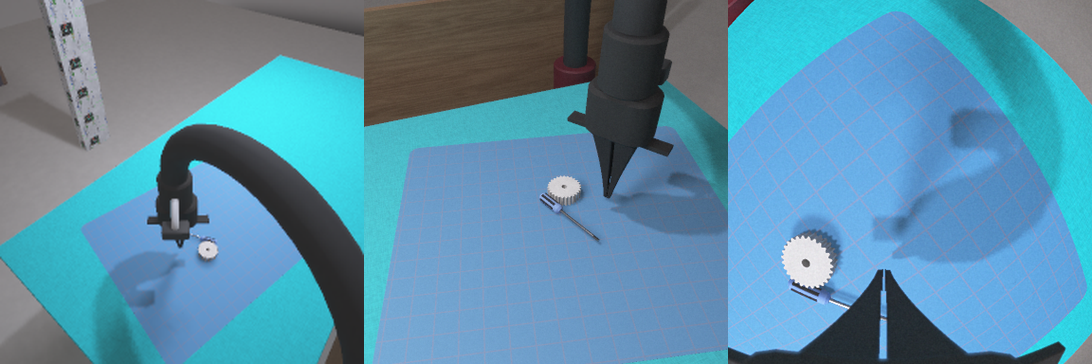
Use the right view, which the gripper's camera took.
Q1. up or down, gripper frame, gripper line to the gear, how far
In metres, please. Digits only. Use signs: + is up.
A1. 0.004

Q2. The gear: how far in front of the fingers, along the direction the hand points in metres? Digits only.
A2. 0.013

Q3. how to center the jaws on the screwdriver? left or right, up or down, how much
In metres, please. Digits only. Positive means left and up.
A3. [0.059, -0.032]

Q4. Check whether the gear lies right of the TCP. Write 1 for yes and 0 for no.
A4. 0

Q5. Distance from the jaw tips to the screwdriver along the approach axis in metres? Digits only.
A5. 0.015

